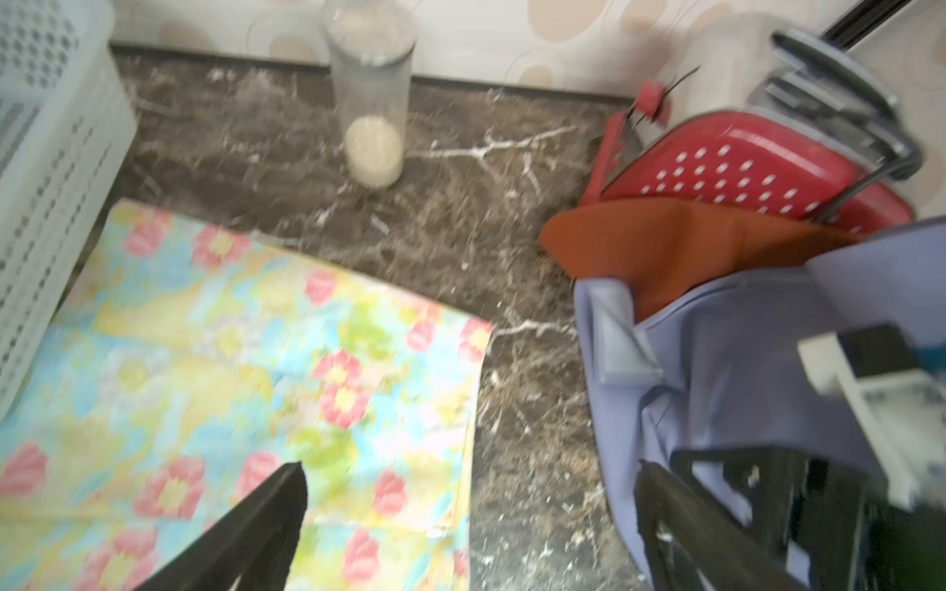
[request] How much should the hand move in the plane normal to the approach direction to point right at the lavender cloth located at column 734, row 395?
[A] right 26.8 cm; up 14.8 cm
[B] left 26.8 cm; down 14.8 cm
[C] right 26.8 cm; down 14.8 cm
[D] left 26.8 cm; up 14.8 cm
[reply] C
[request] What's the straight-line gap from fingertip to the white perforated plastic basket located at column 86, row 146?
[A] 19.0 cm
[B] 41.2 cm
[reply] B
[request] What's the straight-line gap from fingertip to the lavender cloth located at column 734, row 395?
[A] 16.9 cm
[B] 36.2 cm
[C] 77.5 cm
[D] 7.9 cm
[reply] B
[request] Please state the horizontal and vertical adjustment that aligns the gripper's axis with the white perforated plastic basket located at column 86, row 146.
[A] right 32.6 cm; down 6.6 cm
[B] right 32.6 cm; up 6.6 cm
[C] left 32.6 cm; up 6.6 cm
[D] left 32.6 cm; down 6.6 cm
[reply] C
